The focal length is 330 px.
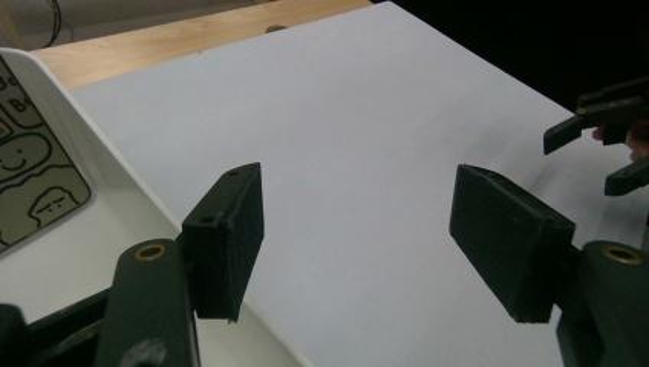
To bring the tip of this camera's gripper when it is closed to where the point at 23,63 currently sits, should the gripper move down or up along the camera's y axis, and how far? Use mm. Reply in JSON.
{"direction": "up", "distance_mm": 76}

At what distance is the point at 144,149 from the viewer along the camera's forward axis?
287 mm

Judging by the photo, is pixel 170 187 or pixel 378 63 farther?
pixel 378 63

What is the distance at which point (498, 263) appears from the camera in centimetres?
8.3

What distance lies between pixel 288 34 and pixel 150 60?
0.181 metres

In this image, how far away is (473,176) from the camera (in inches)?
3.67

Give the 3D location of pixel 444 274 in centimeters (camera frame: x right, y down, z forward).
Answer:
(10.2, 7.7, 27.7)

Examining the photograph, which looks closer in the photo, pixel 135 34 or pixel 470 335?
pixel 470 335

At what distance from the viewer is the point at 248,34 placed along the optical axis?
473 millimetres

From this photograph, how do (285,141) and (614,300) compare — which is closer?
(614,300)

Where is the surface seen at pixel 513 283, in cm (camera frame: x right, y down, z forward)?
(4.4, 2.3, 7.6)

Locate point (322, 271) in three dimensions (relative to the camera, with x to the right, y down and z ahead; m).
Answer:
(0.000, 0.068, 0.255)

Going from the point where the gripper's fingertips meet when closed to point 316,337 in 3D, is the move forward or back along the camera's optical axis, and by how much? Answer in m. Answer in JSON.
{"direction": "forward", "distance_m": 0.111}

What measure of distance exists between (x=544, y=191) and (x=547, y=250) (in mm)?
363

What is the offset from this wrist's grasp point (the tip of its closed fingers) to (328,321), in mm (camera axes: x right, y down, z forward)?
(-7, 91, 119)

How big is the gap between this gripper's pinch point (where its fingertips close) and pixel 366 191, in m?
0.205

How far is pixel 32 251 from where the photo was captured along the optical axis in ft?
0.695

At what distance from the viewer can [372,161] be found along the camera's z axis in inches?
13.48

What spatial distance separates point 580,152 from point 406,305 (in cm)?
36.0

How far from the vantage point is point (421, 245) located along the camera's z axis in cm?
29.1

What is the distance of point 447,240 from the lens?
0.300m

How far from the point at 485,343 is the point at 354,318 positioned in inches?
4.07

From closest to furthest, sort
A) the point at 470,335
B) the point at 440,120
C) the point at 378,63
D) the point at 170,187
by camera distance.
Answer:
1. the point at 470,335
2. the point at 170,187
3. the point at 440,120
4. the point at 378,63

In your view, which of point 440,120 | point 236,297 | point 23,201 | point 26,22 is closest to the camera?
point 236,297

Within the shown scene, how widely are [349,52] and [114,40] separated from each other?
11.72 inches

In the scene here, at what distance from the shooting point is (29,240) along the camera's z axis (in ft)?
0.701

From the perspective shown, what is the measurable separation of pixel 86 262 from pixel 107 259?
0.49 inches
